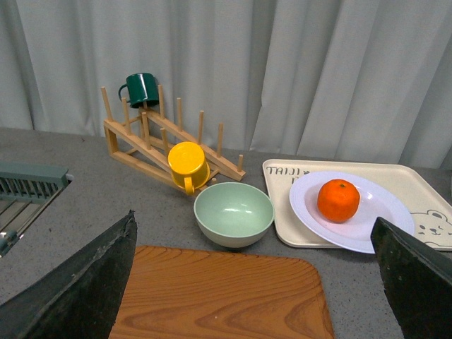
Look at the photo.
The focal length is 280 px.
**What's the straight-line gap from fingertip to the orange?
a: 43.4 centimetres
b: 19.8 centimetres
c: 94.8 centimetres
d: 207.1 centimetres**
a

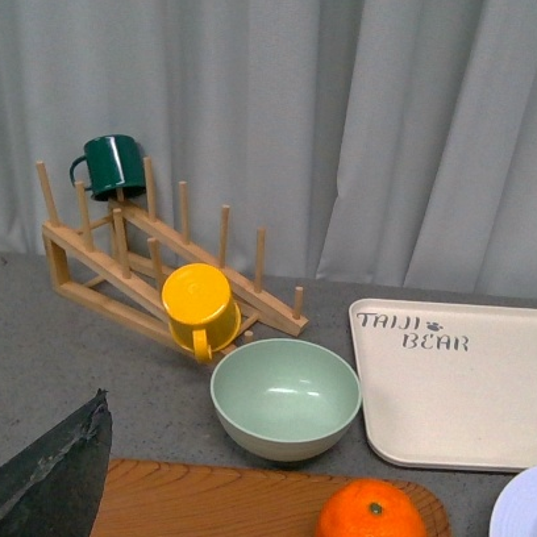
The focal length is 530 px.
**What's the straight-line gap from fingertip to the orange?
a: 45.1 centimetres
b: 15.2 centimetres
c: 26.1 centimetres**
c

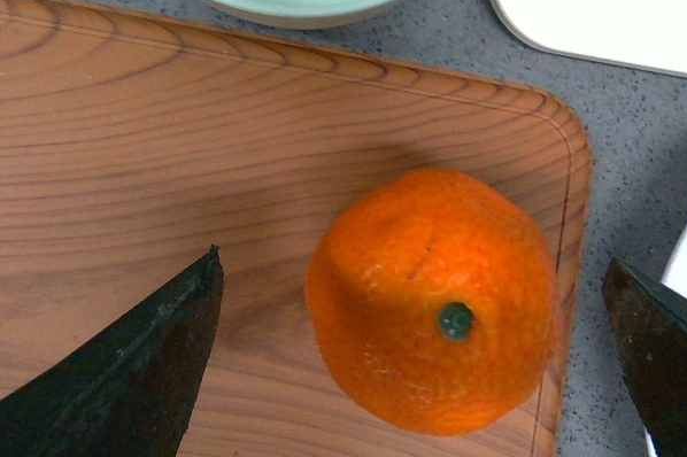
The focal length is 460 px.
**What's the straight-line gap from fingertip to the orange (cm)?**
0.7 centimetres

